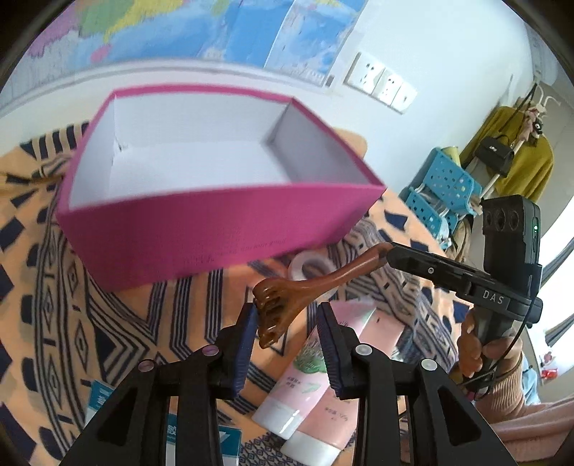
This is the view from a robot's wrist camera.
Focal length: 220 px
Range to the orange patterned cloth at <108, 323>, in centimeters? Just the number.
12.9
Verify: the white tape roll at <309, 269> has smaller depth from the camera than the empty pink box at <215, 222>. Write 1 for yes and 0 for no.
0
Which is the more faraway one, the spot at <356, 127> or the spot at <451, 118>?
spot at <451, 118>
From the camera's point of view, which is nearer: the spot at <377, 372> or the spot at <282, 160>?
spot at <377, 372>
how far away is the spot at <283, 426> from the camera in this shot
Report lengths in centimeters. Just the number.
11.6
